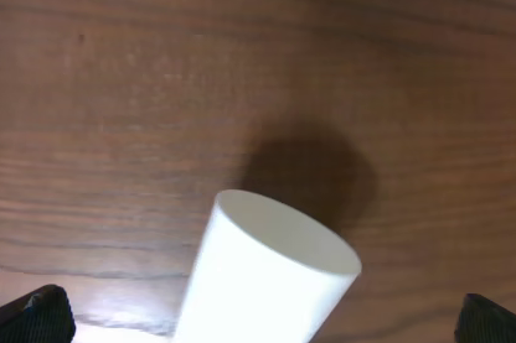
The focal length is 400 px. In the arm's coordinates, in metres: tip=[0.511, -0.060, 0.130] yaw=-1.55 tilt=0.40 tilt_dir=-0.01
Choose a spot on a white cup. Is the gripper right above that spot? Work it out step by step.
White cup: pixel (277, 269)
Spot straight below the gripper: (256, 266)
Offset right in the picture ≈ 0.008 m
Offset up in the picture ≈ 0.000 m
Picture right, in the arm's axes = (cos(yaw), sin(yaw)) = (cos(-1.55), sin(-1.55)) = (0.021, -1.000)
Picture up, in the arm's axes = (-sin(yaw), cos(yaw)) = (1.000, 0.021)
Move = offset right × picture right + offset up × picture up = 0.008 × (0.021, -1.000) + 0.000 × (1.000, 0.021) = (0.000, -0.008) m
Goal = tip + move = (0.511, -0.060) + (0.000, -0.008) = (0.511, -0.068) m
Length of the move = √(0.000² + (-0.008)²) = 0.008 m
Lined up (within 0.02 m)? 0.008 < 0.02, so yes
